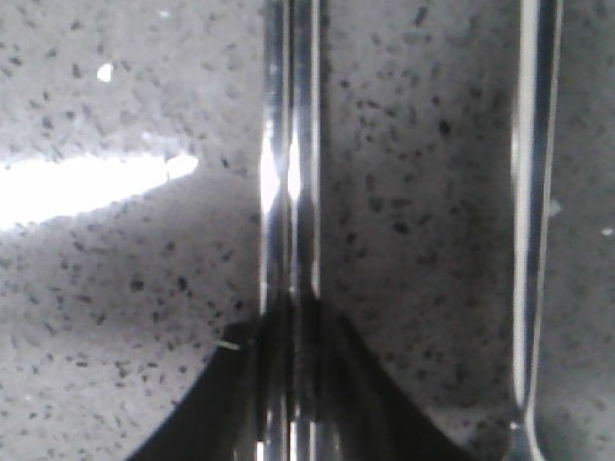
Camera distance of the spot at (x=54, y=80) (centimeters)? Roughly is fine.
11cm.
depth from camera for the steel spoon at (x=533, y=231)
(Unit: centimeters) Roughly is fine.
12cm.
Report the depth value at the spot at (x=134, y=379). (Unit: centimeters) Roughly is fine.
13cm.
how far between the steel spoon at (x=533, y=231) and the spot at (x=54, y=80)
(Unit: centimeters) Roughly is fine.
9cm.
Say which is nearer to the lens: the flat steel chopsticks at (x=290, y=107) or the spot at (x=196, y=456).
The spot at (x=196, y=456).
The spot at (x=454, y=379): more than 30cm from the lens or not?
No.
